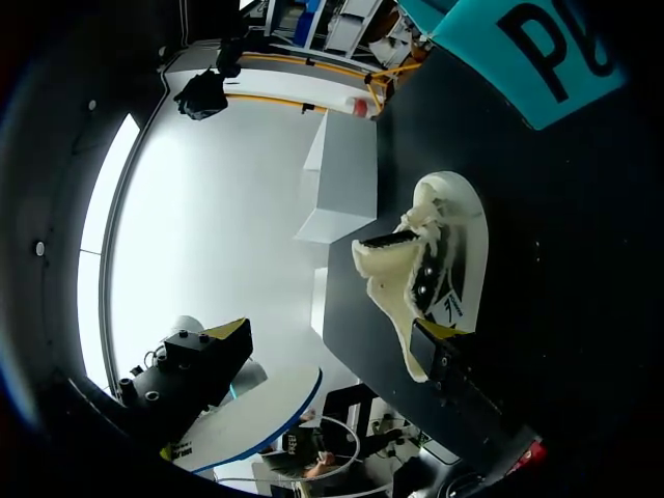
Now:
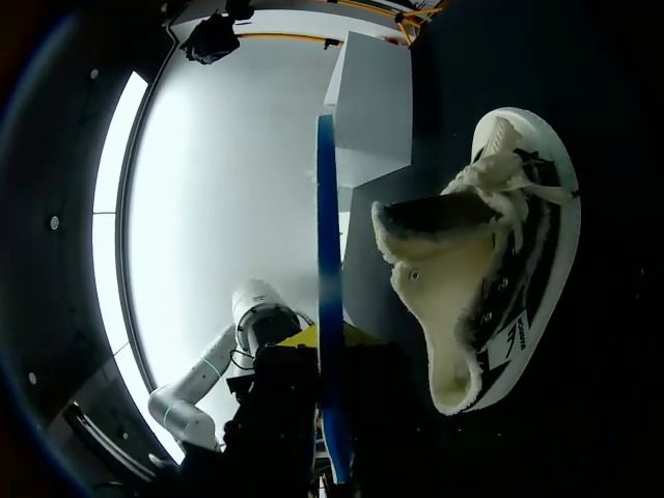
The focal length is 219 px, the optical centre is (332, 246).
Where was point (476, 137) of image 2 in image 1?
[415, 194]
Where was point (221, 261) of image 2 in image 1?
[203, 314]
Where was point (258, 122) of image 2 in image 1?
[241, 182]
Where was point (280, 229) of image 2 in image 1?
[260, 286]
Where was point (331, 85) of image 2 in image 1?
[311, 153]
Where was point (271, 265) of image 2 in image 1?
[251, 319]
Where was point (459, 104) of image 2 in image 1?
[410, 170]
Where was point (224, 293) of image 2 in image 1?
hidden
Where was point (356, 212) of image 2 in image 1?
[332, 264]
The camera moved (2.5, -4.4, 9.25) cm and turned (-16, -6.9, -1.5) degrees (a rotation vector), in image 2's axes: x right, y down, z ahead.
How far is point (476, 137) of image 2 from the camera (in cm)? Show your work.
Same point in image 1: (415, 194)
Lens distortion: too large to triangulate
Depth by eye ≈ 13.4 cm
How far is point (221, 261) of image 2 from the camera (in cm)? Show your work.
Same point in image 1: (203, 314)
Lens distortion: too large to triangulate
Depth by eye ≈ 147.7 cm
